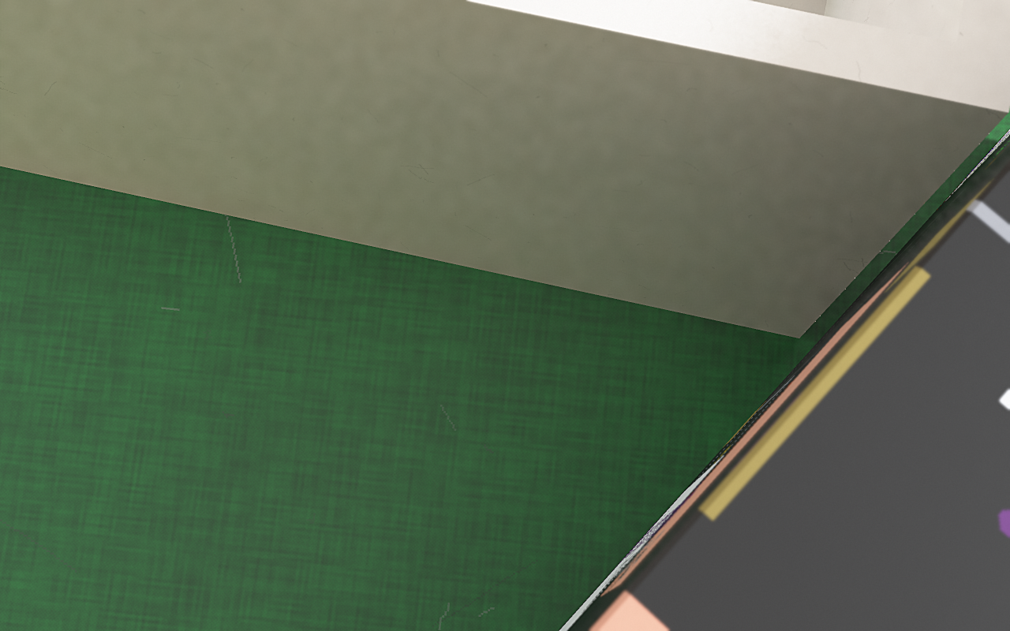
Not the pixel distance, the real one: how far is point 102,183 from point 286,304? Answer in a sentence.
A straight line from point 102,183 to point 286,304 would be 6.0 cm long.

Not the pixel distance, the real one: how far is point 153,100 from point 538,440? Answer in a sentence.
A straight line from point 153,100 to point 538,440 would be 13.5 cm long.

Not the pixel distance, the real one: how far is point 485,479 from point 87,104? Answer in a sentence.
A straight line from point 485,479 to point 87,104 would be 13.8 cm long.

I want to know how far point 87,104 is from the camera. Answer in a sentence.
Point 87,104 sits 33.8 cm from the camera.

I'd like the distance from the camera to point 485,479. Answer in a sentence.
Point 485,479 has a depth from the camera of 39.2 cm.

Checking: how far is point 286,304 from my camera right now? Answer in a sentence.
From the look of it, point 286,304 is 40.2 cm from the camera.

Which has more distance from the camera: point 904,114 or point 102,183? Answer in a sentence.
Of point 102,183 and point 904,114, the more remote from the camera is point 102,183.

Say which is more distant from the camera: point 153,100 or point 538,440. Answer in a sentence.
Given point 153,100 and point 538,440, the farther one from the lens is point 538,440.

